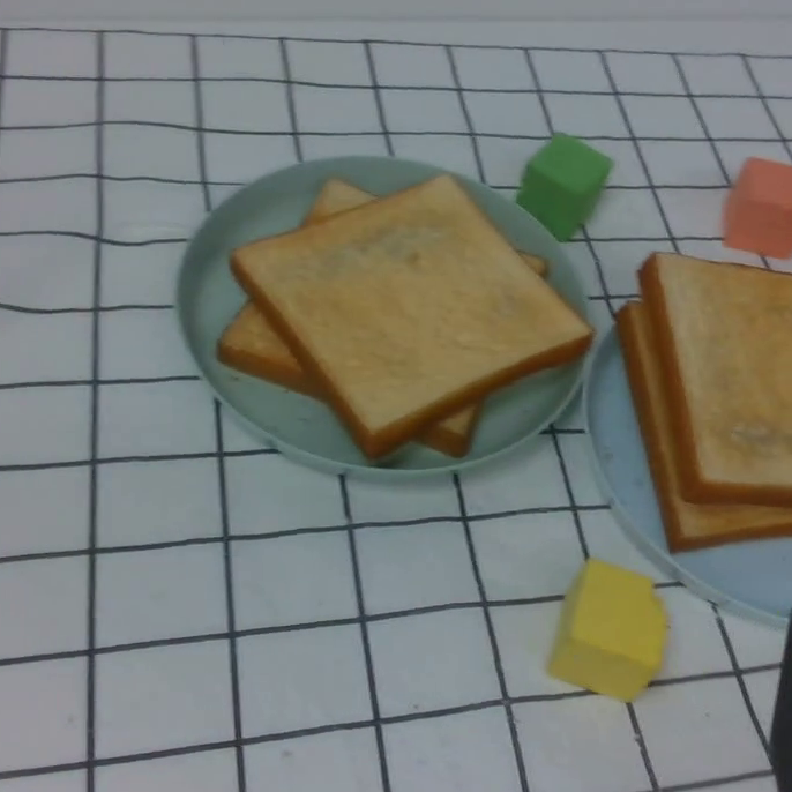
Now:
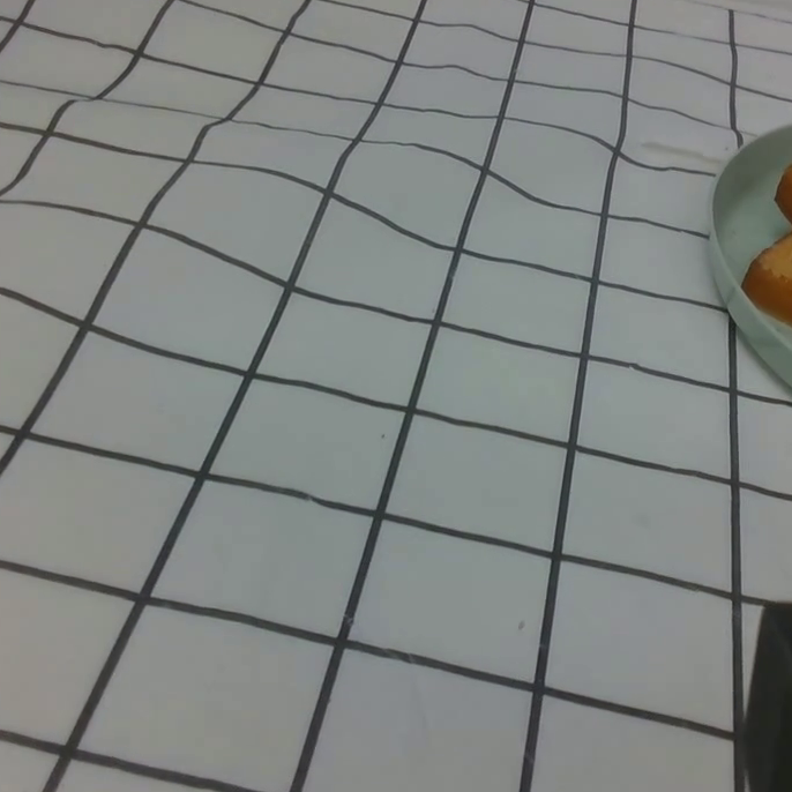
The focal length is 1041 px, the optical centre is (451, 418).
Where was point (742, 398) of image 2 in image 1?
[228, 458]
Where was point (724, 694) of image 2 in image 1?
[226, 714]
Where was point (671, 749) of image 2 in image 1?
[192, 773]
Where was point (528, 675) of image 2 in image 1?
[81, 756]
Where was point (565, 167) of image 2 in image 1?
[53, 270]
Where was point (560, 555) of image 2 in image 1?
[94, 650]
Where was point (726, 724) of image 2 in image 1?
[231, 736]
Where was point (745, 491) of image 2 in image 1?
[234, 542]
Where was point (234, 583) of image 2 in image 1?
out of view
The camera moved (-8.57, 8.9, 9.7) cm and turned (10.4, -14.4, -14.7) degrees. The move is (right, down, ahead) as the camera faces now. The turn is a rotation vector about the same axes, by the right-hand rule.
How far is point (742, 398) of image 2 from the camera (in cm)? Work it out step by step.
Match in image 1: (228, 458)
Lens distortion: small
Corrected for the turn = (228, 458) rotated by (-10.4, 14.4, 14.7) degrees = (462, 622)
Shift in x = 462 - 742 = -280 px
Pixels from centre = 462 - 451 = 11 px
Depth = (focal length * move right - pixels from centre * move ahead) / shift = (1041 * (-8.57) - 11 * 9.7) / (-280) = (-8921.37 - 106.7) / (-280) = -9028.07 / (-280) = 32.2 cm
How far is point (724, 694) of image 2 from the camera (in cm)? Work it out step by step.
Match in image 1: (226, 714)
Lens distortion: small
Corrected for the turn = (226, 714) rotated by (-10.4, 14.4, 14.7) degrees = (389, 880)
Shift in x = 389 - 724 = -335 px
Pixels from centre = 389 - 451 = -62 px
Depth = (focal length * move right - pixels from centre * move ahead) / shift = (1041 * (-8.57) - (-62) * 9.7) / (-335) = (-8921.37 - (-601.4)) / (-335) = -8319.97 / (-335) = 24.8 cm
